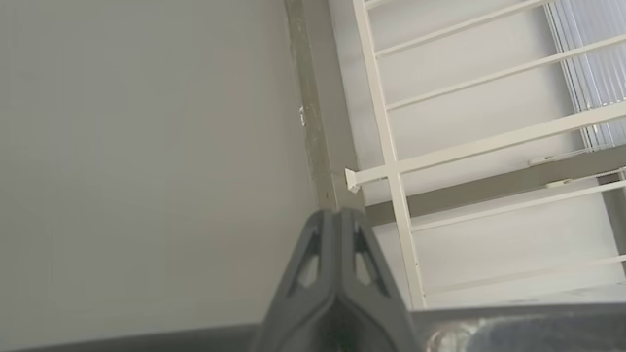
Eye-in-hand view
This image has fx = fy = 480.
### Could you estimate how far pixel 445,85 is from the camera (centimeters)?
~117.7 cm

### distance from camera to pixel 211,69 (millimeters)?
~983 mm

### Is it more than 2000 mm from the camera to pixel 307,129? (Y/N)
N

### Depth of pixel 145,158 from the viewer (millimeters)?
~779 mm

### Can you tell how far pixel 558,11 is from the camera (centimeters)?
~107.7 cm

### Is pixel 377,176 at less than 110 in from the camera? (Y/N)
Y

